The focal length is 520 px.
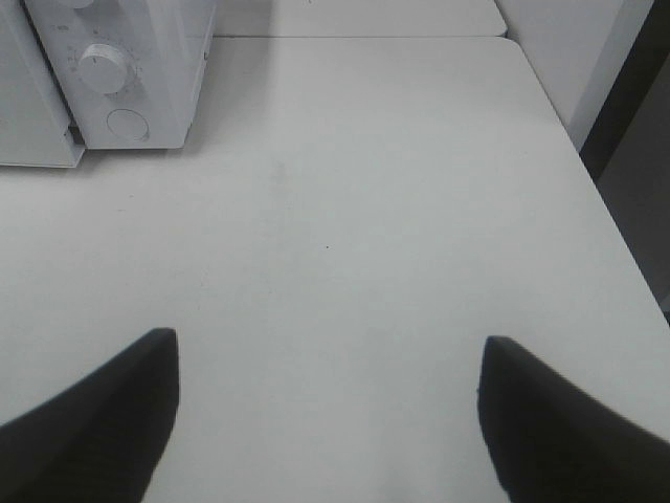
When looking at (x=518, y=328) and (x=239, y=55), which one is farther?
(x=239, y=55)

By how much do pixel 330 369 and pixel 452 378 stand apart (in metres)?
0.09

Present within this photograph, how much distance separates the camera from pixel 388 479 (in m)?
0.33

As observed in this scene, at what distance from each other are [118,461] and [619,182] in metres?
1.36

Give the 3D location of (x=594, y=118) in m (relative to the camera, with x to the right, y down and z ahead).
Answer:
(0.272, -0.119, 0.557)

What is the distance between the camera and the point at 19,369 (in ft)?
1.22

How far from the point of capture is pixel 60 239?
17.73 inches

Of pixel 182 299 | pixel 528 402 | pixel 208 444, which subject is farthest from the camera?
pixel 182 299

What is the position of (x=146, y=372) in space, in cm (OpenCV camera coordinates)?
(-3.5, 2.6, 9.6)

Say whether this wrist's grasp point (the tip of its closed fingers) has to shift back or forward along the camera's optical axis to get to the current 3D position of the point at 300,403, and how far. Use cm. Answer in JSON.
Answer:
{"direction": "forward", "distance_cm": 23.6}

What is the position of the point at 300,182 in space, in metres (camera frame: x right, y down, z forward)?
(-0.034, -0.047, 0.501)

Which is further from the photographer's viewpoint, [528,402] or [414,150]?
[414,150]

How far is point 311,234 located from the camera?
459mm

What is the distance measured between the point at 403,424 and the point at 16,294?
312mm

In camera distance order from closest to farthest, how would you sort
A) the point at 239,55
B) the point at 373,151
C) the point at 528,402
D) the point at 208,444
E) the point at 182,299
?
the point at 528,402 → the point at 208,444 → the point at 182,299 → the point at 373,151 → the point at 239,55

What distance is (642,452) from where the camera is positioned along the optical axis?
76 mm

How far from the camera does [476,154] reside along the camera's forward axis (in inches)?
21.02

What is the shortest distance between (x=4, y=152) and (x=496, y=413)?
53.4cm

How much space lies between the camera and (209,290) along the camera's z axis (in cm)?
41.8

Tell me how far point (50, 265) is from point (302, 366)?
0.23 meters

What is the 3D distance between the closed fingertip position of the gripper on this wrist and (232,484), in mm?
247

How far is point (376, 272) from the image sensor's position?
0.43 meters

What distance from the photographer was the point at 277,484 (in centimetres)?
32.4

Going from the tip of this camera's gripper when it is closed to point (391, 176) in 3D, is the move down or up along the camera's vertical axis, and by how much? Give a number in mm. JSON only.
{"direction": "up", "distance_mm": 85}

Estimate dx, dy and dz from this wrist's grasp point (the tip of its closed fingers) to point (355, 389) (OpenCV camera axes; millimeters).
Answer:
(13, 78, 244)

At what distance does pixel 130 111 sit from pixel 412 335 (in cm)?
31.4

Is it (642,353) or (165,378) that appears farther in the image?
(642,353)
